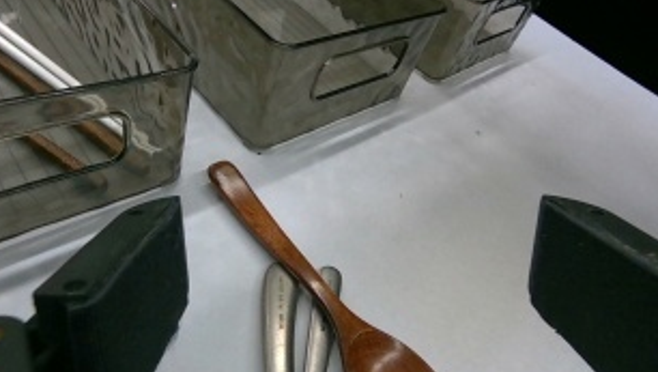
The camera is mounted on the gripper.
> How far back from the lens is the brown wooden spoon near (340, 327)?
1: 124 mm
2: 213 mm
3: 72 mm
2
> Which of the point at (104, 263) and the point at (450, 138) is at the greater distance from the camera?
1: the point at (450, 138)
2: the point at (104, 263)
1
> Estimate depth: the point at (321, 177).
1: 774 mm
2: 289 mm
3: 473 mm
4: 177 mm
2
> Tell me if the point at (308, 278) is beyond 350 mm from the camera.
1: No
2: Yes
1
